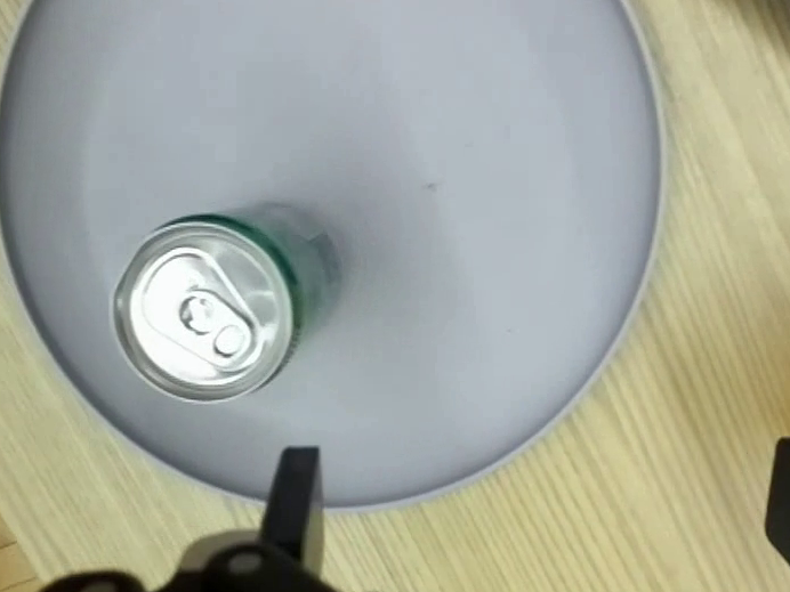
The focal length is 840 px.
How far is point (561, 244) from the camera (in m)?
0.336
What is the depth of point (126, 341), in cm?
24.7
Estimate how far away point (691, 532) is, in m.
0.354
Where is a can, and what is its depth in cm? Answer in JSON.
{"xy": [227, 285], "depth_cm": 24.3}
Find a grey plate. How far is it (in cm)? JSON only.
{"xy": [425, 108], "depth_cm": 33.0}
